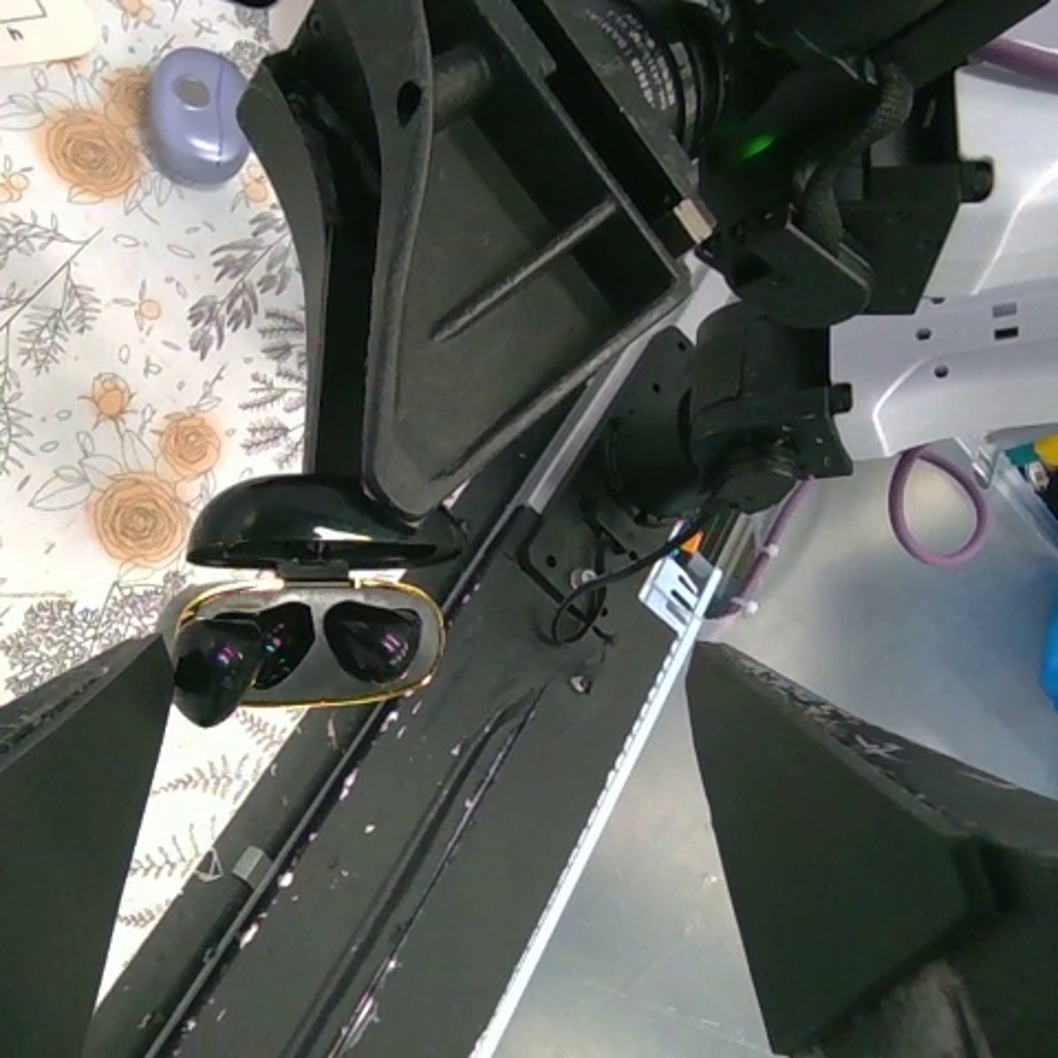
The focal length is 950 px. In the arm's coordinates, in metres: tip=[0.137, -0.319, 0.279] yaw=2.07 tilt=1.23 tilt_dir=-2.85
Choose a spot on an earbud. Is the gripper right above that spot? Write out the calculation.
Earbud: at (373, 633)
Where the gripper would land: (379, 672)
Gap right in the picture ≈ -0.001 m
Gap up in the picture ≈ 0.006 m
Picture right, in the arm's axes = (cos(yaw), sin(yaw)) = (cos(2.07), sin(2.07)) = (-0.479, 0.878)
Picture up, in the arm's axes = (-sin(yaw), cos(yaw)) = (-0.878, -0.479)
Move = gap right · picture right + gap up · picture up = -0.001 · (-0.479, 0.878) + 0.006 · (-0.878, -0.479) = (-0.005, -0.004) m
New position = tip + move = (0.137, -0.319) + (-0.005, -0.004) = (0.132, -0.323) m
Distance to move = √((-0.005)² + (-0.004)²) = 0.006 m
Lined up (within 0.02 m)? 0.006 < 0.02, so yes
